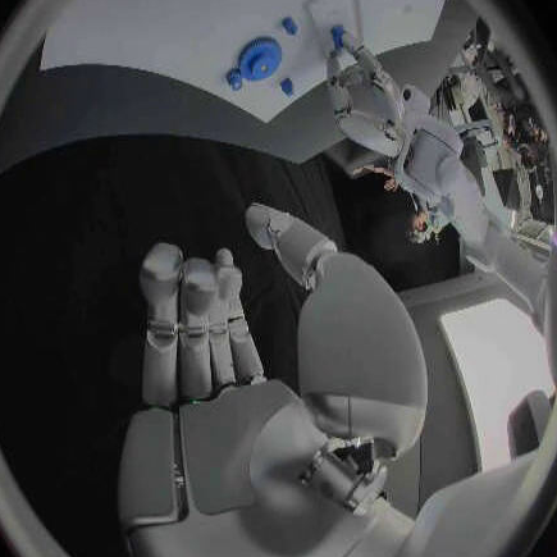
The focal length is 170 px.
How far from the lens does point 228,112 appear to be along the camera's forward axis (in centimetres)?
25.2

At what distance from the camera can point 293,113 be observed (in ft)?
1.12

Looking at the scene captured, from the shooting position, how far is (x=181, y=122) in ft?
0.70

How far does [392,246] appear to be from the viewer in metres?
2.60

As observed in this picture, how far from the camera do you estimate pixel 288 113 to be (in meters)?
0.34

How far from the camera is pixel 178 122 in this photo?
8.25 inches

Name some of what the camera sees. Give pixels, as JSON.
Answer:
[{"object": "gear", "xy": [260, 62]}, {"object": "board", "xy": [156, 28]}]

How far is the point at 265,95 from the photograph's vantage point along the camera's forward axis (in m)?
0.24

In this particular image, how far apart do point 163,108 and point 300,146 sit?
49.9 cm

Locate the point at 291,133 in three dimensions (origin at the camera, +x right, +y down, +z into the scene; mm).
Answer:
(42, -341, 443)

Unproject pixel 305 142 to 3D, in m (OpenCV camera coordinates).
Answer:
(0.101, -0.389, 0.546)

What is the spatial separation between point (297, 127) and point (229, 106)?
0.809 feet

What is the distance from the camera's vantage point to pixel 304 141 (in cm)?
53.1

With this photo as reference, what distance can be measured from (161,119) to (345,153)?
1534 millimetres

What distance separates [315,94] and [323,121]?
0.497 ft
